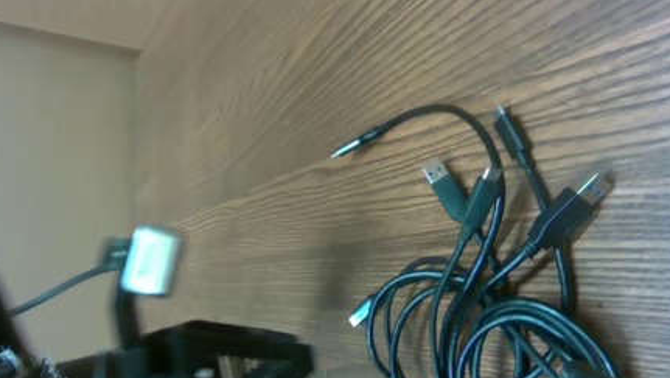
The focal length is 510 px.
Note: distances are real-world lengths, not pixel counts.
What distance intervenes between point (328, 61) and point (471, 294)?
0.237 meters

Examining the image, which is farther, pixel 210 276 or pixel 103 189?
pixel 103 189

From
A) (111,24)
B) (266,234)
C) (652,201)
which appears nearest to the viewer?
(652,201)

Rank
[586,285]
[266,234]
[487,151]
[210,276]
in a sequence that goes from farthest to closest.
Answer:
[210,276] > [266,234] > [487,151] > [586,285]

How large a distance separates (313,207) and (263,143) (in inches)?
4.72

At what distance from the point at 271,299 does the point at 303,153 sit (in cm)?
15.0

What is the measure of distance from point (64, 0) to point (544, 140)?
84.8 centimetres

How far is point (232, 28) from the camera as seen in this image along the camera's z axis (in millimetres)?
608

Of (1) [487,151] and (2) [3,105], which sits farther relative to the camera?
(2) [3,105]

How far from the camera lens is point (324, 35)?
1.436 feet

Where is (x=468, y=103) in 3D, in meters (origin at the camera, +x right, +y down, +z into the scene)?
(0.078, -0.050, 0.301)

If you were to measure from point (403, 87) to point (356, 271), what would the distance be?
0.456 feet

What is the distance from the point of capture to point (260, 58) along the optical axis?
21.30 inches

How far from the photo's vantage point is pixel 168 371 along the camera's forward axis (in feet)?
0.866

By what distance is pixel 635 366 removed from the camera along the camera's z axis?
0.219 meters

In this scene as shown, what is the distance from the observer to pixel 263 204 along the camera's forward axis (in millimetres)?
518

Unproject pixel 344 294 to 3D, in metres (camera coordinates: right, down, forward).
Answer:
(0.007, 0.082, 0.393)

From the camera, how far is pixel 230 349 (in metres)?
0.259

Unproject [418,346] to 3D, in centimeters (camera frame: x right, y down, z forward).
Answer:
(5.3, 10.1, 32.4)

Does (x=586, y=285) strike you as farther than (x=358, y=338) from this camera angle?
No

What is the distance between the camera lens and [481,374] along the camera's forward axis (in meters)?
0.283

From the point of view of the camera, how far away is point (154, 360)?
0.264 metres

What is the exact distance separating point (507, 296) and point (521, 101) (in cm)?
10.3
